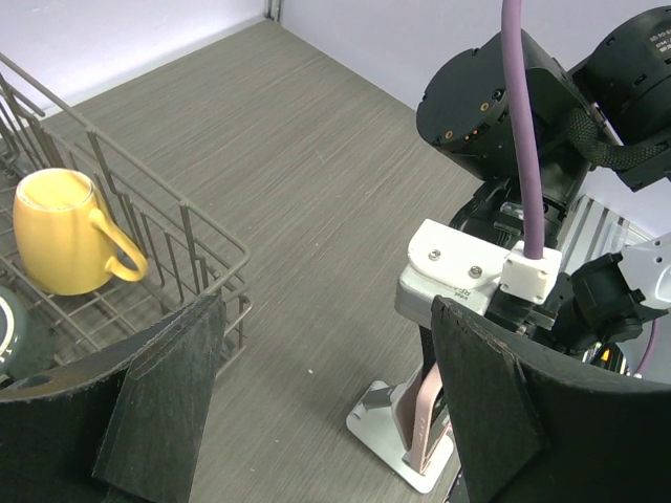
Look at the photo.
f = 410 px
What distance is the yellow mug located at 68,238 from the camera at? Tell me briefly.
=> Estimated at 0.351 m.
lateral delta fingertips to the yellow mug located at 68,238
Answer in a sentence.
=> That's 0.226 m to the left.
